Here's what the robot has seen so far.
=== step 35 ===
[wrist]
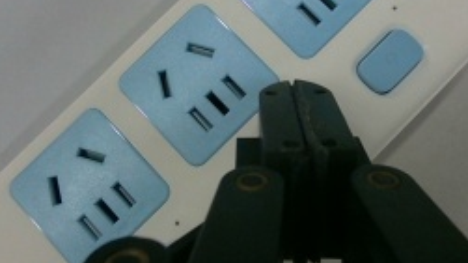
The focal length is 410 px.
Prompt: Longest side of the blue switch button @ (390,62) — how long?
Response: 1.8 cm or so.

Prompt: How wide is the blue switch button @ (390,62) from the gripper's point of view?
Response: Best guess: 1.2 cm.

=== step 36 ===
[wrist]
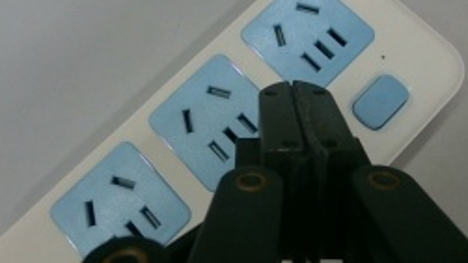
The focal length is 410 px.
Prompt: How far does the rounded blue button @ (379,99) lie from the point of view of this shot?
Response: Its depth is about 13.1 cm.

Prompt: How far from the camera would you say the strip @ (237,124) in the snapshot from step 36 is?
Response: Roughly 13.3 cm.

